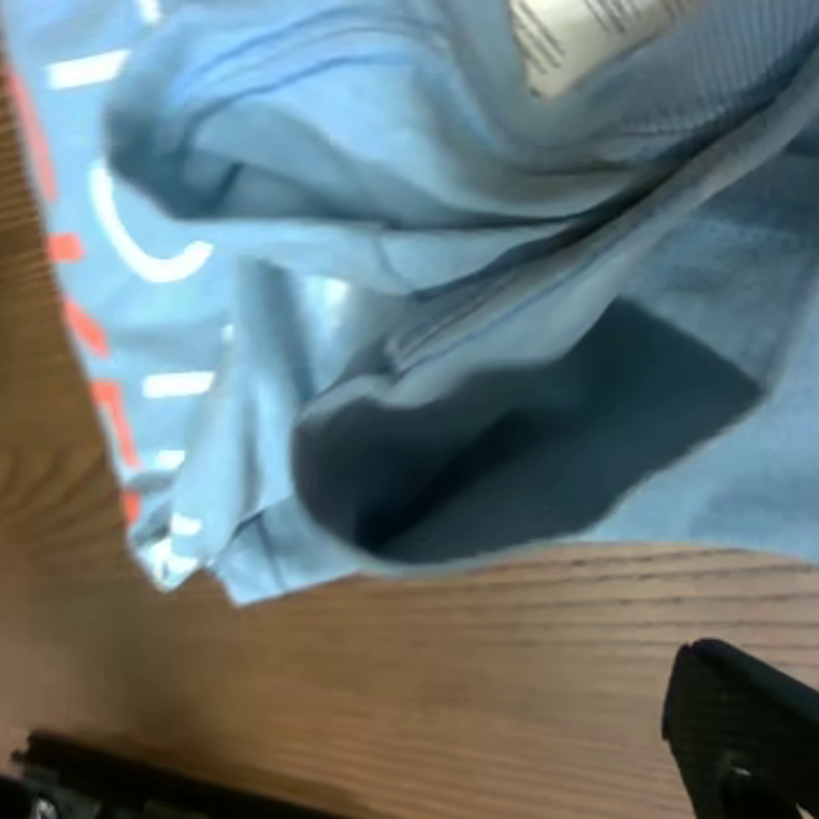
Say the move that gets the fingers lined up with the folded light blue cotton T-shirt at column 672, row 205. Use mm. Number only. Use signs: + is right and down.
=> (58, -51)
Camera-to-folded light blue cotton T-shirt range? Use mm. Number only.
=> 122
